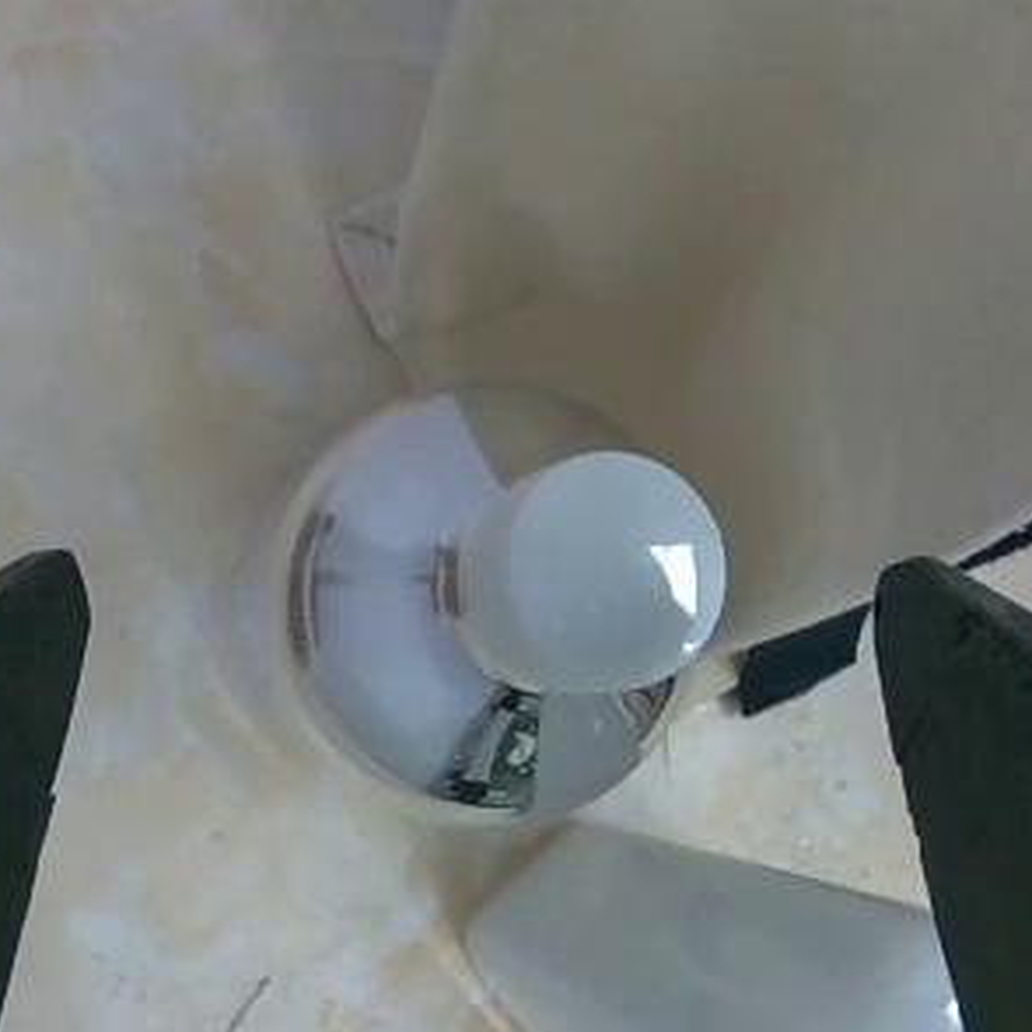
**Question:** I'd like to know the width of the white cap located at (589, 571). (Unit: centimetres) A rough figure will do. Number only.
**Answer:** 3

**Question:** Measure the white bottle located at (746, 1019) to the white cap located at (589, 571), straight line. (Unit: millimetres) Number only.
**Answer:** 75

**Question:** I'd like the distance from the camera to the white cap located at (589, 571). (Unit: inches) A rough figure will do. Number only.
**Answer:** 7

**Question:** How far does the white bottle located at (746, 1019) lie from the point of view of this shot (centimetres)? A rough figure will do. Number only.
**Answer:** 19

